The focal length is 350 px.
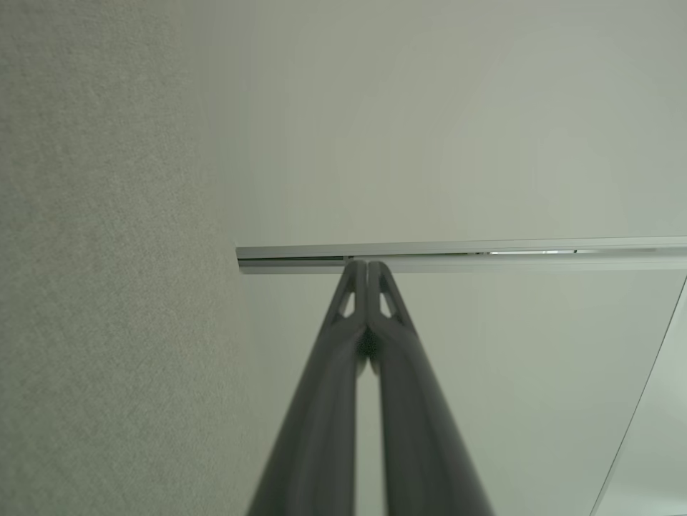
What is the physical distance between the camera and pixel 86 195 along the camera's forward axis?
201 millimetres

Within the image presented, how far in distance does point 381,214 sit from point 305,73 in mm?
290

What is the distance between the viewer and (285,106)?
0.619 meters

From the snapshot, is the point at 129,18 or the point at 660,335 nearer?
the point at 129,18

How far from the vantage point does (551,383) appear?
0.878 meters

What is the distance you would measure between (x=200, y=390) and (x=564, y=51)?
28.16 inches

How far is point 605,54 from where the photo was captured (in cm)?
53.6

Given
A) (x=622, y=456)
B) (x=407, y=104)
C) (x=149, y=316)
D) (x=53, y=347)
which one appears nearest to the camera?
(x=53, y=347)

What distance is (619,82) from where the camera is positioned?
0.554 meters

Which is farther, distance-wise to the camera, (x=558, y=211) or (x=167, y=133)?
(x=558, y=211)

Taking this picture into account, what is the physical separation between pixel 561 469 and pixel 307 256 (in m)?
1.034

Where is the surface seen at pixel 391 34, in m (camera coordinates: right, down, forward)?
(0.079, -0.367, 0.554)

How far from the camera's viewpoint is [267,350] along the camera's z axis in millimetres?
863

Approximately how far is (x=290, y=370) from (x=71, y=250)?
75.0cm

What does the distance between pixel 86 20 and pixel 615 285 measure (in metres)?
0.970

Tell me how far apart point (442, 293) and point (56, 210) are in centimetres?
71.3

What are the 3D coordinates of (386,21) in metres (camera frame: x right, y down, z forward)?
(0.068, -0.382, 0.546)

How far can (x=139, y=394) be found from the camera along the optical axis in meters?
0.239

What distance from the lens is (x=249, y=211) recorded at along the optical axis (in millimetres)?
715

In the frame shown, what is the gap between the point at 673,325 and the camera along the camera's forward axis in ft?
2.562

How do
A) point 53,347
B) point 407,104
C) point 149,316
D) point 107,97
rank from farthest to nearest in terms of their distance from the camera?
point 407,104, point 149,316, point 107,97, point 53,347

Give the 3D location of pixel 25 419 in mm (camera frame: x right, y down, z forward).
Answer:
(-141, 72, 163)

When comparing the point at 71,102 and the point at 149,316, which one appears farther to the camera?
the point at 149,316
